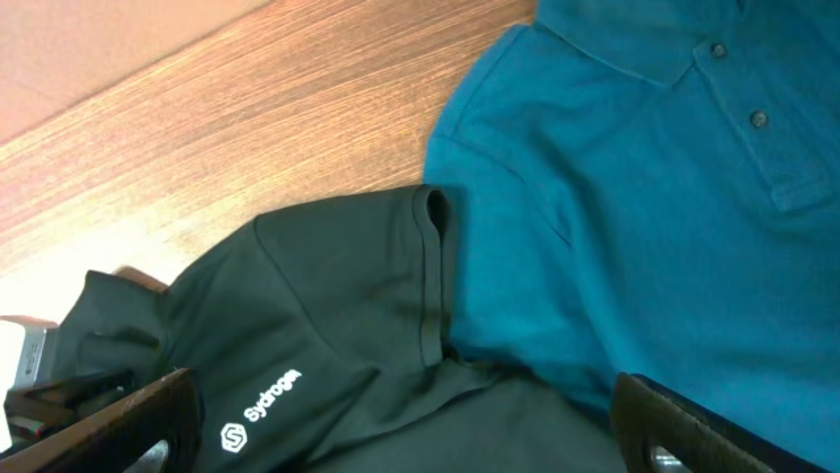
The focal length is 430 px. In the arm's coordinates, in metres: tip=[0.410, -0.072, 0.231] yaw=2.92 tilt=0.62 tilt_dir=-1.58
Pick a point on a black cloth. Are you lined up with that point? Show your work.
Black cloth: at (305, 314)
Where the gripper would land if it went straight down: (465, 334)
Gap right in the image ~ -0.131 m
Gap up in the image ~ 0.014 m
Image right, in the arm's axes = (cos(yaw), sin(yaw)) = (cos(2.92), sin(2.92)) = (-0.976, 0.220)
Image up, in the arm's axes = (-sin(yaw), cos(yaw)) = (-0.220, -0.976)
Move = gap right * image right + gap up * image up = -0.131 * (-0.976, 0.220) + 0.014 * (-0.220, -0.976) = (0.125, -0.042) m
Goal = tip + move = (0.410, -0.072) + (0.125, -0.042) = (0.535, -0.114) m
Length of the move = sqrt(0.125**2 + (-0.042)**2) = 0.132 m
Lined up (within 0.02 m)? 0.132 >= 0.02, so no
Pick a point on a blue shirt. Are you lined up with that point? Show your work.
Blue shirt: at (634, 145)
Where the gripper would land if it went straight down: (465, 334)
Gap right in the image ~ 0.131 m
Gap up in the image ~ 0.142 m
Image right, in the arm's axes = (cos(yaw), sin(yaw)) = (cos(2.92), sin(2.92)) = (-0.976, 0.220)
Image up, in the arm's axes = (-sin(yaw), cos(yaw)) = (-0.220, -0.976)
Move = gap right * image right + gap up * image up = 0.131 * (-0.976, 0.220) + 0.142 * (-0.220, -0.976) = (-0.159, -0.110) m
Goal = tip + move = (0.410, -0.072) + (-0.159, -0.110) = (0.251, -0.182) m
Length of the move = sqrt((-0.159)**2 + (-0.110)**2) = 0.193 m
Lined up (within 0.02 m)? 0.193 >= 0.02, so no
